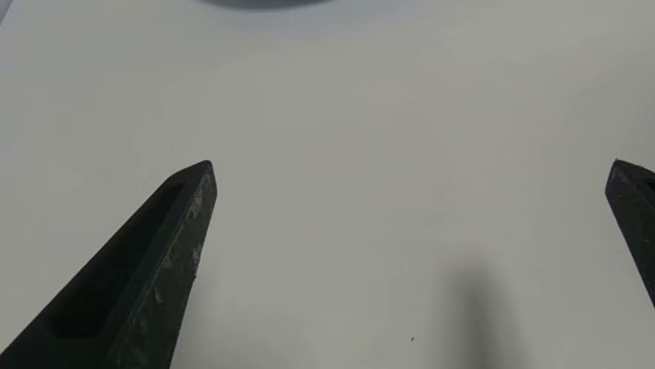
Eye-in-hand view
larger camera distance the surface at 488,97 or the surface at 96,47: the surface at 96,47
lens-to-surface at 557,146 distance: 21.0 cm
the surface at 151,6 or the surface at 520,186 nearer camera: the surface at 520,186
